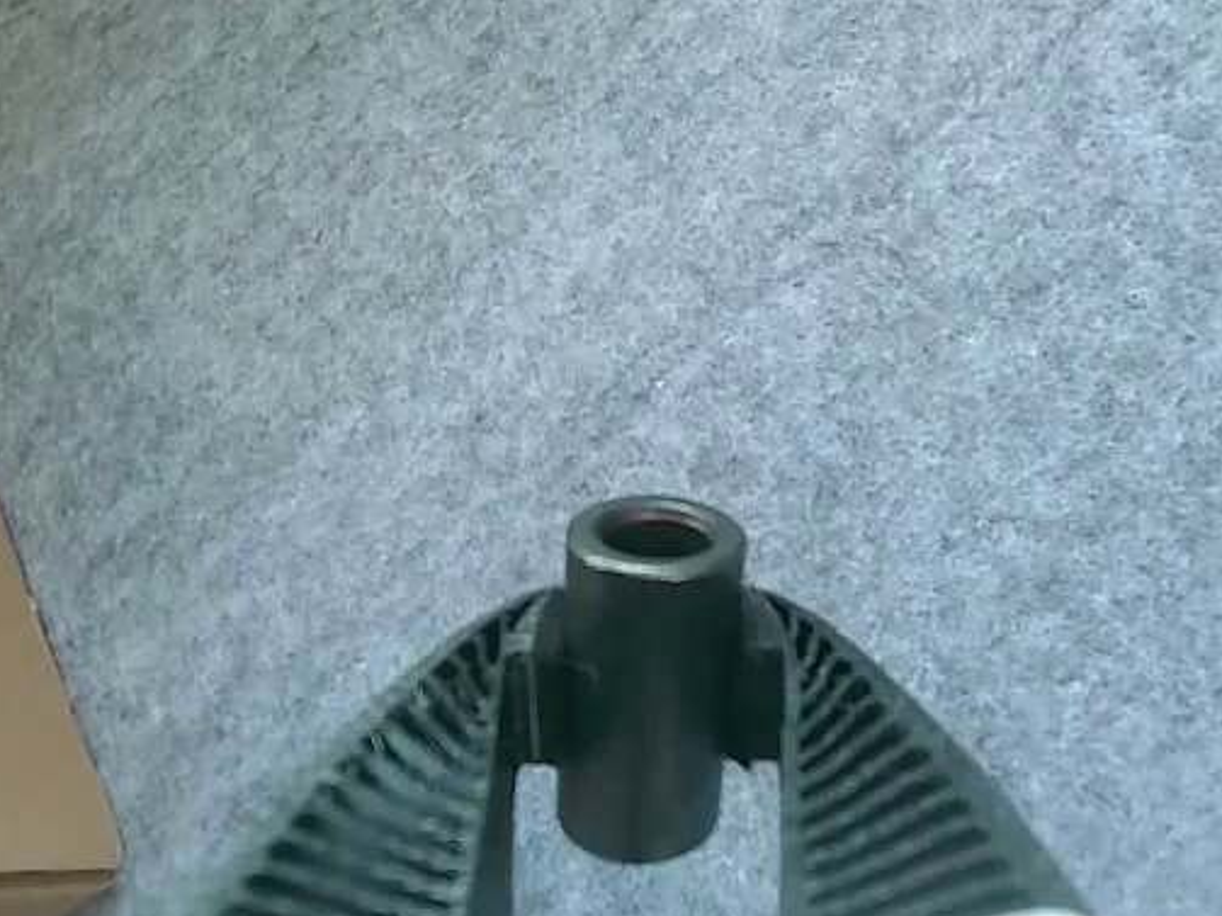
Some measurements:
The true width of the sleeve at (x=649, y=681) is 0.022m.
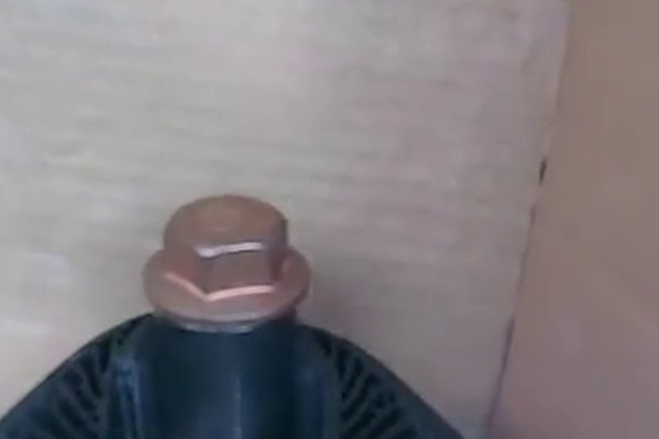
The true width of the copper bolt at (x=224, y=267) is 0.020m.
